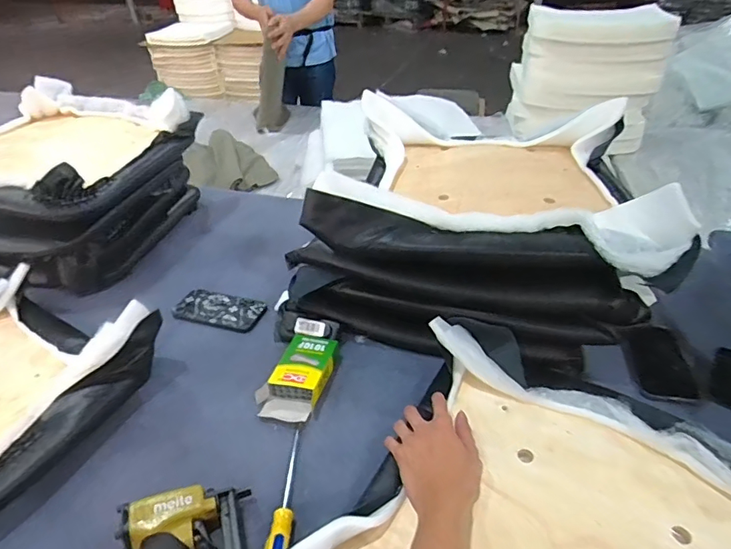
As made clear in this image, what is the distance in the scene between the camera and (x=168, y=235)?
1.189 metres

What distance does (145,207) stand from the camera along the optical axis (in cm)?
108.7

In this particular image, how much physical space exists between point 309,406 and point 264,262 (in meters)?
0.434

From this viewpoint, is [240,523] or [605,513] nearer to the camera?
[605,513]

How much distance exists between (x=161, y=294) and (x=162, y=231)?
0.209m

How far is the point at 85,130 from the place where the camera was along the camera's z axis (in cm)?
112.1

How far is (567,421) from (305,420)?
1.196ft

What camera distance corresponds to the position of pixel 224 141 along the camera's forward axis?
1.999 meters

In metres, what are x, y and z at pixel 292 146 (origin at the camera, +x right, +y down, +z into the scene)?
(-0.313, -0.547, 2.082)

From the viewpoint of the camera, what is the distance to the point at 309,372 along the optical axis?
2.437 ft

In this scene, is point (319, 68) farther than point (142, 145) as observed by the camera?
Yes

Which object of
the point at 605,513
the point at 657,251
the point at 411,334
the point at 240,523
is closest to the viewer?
the point at 605,513

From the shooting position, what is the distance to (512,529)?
0.525 m

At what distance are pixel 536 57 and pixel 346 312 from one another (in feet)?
5.731

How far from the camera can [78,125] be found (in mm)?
1137

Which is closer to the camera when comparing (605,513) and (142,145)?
(605,513)

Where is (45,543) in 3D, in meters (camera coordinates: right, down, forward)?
(-0.385, 0.324, 0.587)

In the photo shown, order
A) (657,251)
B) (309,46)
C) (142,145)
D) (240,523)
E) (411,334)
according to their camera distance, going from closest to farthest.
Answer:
(240,523) < (657,251) < (411,334) < (142,145) < (309,46)

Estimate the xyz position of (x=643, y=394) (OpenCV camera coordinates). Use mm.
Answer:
(420, 181, 723)

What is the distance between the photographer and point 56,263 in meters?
0.915

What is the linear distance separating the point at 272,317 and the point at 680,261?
0.647 meters

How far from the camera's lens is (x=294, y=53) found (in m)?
2.680

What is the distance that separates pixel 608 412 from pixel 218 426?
55.2 cm
